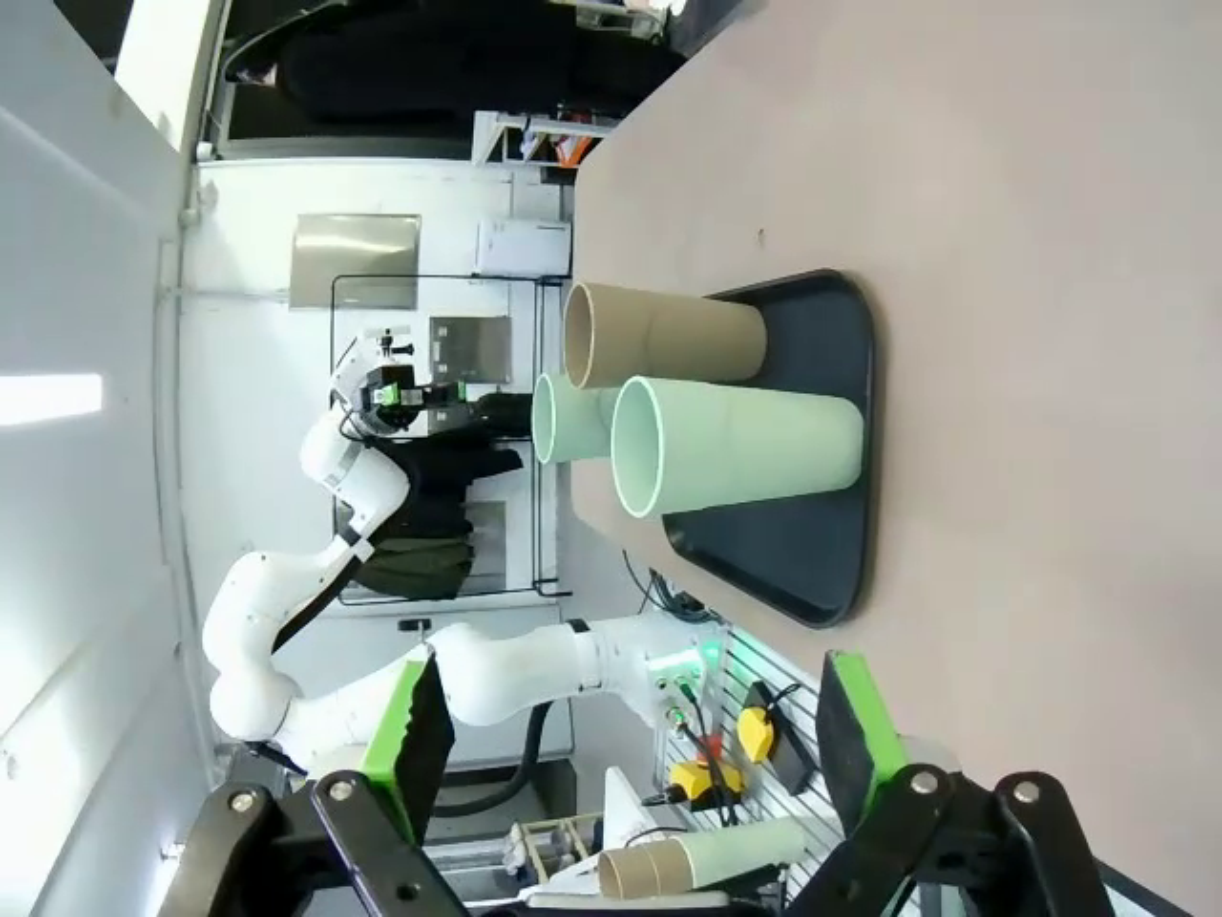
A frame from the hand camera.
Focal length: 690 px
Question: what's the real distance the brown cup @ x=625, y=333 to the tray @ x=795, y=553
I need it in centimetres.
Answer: ~21.8 centimetres

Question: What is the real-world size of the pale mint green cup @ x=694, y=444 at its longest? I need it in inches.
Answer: ~6.6 inches

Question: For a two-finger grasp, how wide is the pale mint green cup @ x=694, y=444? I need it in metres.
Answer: ~0.071 metres

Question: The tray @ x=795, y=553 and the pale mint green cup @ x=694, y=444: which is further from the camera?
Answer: the tray

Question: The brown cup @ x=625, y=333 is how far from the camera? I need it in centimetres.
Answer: ~51.4 centimetres

